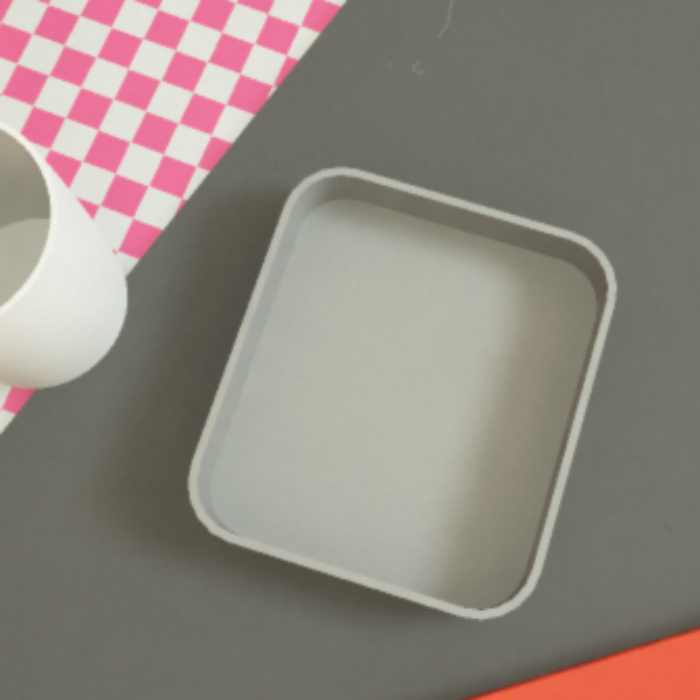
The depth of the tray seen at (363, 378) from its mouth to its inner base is 1.9 cm.
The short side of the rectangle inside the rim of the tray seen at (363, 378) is 9.1 cm.
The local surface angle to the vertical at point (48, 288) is 0 degrees.
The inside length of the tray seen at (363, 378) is 10.4 cm.
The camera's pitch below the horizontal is 77 degrees.
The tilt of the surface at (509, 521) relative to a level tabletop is 0 degrees.
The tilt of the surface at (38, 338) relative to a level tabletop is 89 degrees.
